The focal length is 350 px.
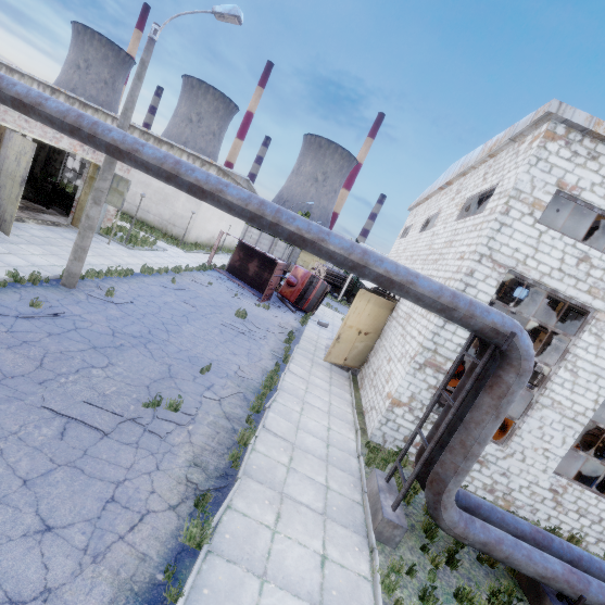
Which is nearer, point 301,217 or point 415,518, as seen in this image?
point 301,217

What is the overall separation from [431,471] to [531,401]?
5969 millimetres

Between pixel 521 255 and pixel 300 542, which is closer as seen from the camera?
pixel 300 542

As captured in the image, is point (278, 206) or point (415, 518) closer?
point (278, 206)

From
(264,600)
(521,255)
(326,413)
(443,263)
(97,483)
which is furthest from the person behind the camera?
(443,263)

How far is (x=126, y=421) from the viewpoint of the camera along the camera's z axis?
7156mm

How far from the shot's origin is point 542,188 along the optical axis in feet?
34.1

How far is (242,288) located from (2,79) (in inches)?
763

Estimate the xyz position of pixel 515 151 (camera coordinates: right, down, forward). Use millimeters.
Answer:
(6949, -4922, 11764)

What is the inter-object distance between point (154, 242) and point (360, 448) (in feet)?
73.3

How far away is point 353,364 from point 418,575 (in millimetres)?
11027

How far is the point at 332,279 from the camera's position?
49.8 m

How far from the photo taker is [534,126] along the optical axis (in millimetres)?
10820

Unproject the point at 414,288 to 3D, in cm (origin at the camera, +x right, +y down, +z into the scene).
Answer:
(211, -26, 667)

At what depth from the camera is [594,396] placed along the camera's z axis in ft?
35.8

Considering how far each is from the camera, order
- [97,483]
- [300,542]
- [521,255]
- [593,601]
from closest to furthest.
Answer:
1. [97,483]
2. [300,542]
3. [593,601]
4. [521,255]

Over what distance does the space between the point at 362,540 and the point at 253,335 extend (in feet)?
35.2

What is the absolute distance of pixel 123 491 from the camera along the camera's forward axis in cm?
560

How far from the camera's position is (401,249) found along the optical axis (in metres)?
24.1

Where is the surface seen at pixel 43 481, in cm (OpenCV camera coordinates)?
(-396, 275, 512)

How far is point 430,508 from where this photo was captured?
7.30 metres

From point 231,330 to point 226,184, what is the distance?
32.4ft

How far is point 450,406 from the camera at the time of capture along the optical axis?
808cm
